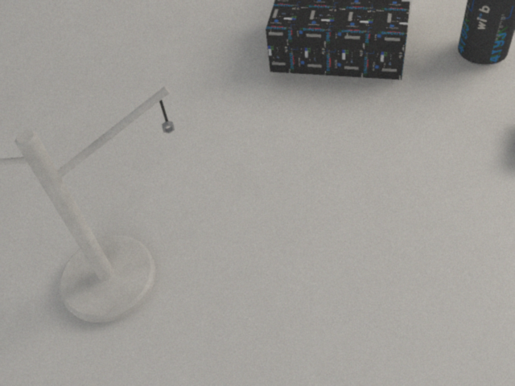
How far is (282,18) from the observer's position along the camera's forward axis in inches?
30.83

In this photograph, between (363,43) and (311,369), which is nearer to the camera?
(311,369)

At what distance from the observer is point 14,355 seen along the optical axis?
600 millimetres

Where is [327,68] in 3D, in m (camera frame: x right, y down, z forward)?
(0.096, -0.170, 0.805)

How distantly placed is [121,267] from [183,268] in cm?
6.6

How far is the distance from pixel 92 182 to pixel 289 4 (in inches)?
13.93

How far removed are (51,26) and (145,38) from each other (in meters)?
0.168

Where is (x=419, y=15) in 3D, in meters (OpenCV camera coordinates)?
(0.241, -0.264, 0.877)

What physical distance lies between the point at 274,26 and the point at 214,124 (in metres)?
0.151

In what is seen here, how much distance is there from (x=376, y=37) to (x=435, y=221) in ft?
0.832

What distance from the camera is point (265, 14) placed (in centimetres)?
91.6

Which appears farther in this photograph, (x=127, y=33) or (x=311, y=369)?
(x=127, y=33)

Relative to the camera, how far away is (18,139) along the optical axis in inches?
18.34

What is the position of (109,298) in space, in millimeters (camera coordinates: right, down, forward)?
(-155, 110, 614)

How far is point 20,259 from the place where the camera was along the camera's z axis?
0.674 meters

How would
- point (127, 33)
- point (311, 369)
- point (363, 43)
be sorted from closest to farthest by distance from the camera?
1. point (311, 369)
2. point (363, 43)
3. point (127, 33)

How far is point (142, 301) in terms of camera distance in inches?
24.31

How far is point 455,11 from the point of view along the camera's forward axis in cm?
87.5

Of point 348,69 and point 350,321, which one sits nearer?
point 350,321

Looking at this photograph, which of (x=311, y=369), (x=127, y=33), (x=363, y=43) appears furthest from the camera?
(x=127, y=33)

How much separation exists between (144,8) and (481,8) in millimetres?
520

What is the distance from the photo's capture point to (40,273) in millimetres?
659

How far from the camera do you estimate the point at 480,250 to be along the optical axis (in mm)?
622
